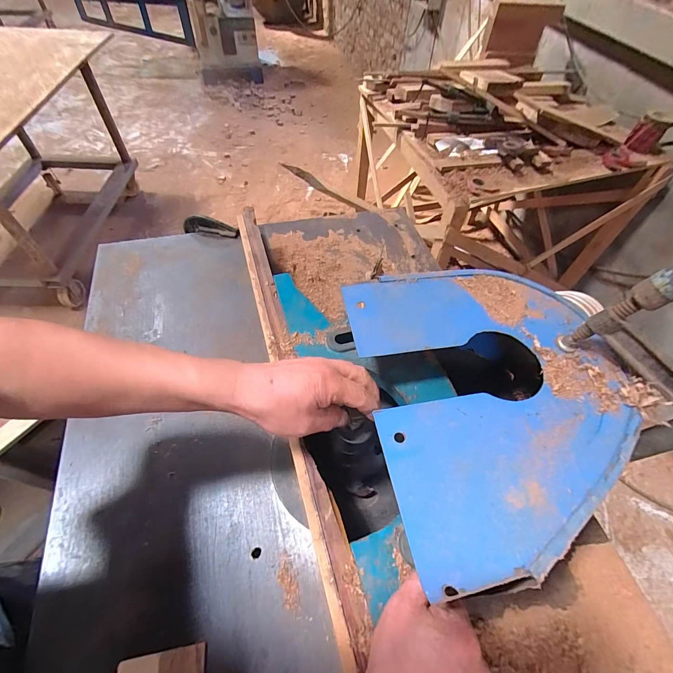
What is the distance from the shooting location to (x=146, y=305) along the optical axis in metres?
0.61

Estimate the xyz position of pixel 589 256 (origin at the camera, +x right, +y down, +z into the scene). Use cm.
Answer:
(102.2, -32.2, 137.7)

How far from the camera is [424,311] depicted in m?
0.41

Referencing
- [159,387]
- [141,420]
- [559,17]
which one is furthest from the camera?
[559,17]

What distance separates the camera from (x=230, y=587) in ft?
1.27

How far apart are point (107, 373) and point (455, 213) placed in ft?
3.04

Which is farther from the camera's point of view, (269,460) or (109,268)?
(109,268)

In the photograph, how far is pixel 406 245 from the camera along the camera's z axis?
738 mm

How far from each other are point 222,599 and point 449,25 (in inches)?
116.49

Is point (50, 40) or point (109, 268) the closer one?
point (109, 268)

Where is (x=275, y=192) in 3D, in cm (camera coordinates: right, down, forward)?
(-38.3, -90.7, 214.8)

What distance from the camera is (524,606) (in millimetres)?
389

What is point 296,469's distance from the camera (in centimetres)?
37.1

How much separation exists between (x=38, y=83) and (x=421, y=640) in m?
1.78

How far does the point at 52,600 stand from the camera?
369 millimetres

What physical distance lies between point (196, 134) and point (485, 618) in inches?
111.57

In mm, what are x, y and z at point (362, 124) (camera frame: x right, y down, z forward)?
(111, -893, 1439)

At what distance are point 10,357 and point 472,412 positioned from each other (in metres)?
0.39

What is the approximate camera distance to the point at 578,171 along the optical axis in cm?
102.4

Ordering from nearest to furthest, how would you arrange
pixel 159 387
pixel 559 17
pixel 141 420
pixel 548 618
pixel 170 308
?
pixel 159 387 < pixel 548 618 < pixel 141 420 < pixel 170 308 < pixel 559 17

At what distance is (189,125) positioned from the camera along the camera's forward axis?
94.34 inches

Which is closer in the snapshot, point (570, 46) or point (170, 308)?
point (170, 308)

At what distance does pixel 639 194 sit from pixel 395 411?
1367 mm
